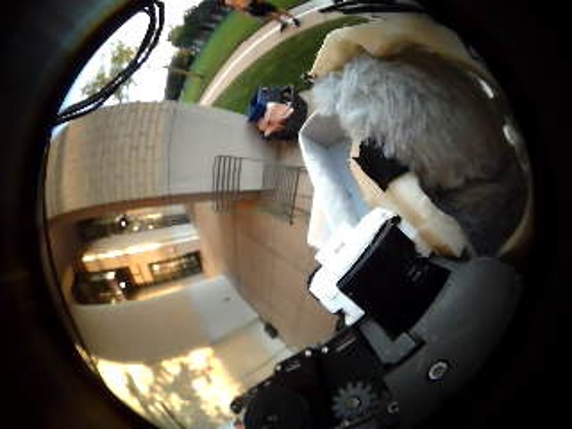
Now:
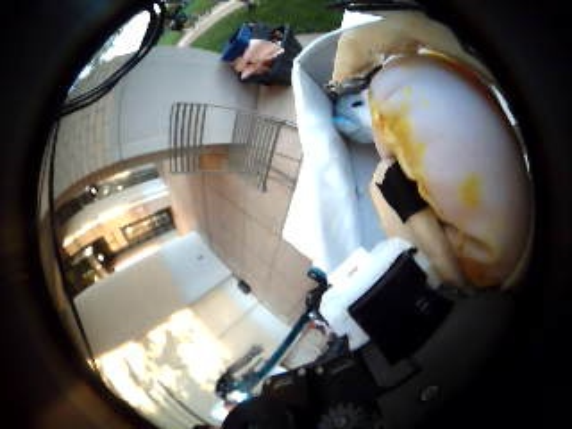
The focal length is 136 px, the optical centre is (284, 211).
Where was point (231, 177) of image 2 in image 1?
[260, 220]
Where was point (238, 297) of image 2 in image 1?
[264, 342]
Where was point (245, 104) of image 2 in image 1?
[270, 157]
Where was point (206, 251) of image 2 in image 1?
[233, 293]
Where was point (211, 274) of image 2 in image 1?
[237, 316]
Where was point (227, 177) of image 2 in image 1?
[257, 220]
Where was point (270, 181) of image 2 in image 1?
[295, 219]
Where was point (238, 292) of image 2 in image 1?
[264, 336]
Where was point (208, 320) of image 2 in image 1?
[229, 361]
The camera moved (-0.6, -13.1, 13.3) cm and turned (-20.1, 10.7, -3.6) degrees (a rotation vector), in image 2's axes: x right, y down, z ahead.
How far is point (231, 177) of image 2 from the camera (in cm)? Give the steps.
In image 1: (260, 220)
Lens distortion: small
With the camera's turn undone = (260, 220) rotated by (20.1, -10.7, 3.6) degrees = (232, 168)
Shift in y = 168 − 177 = -9 px, too small to triangulate
Depth ≈ 174.2 cm
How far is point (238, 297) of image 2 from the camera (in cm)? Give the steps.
In image 1: (264, 342)
Lens distortion: too large to triangulate
Depth ≈ 271.3 cm
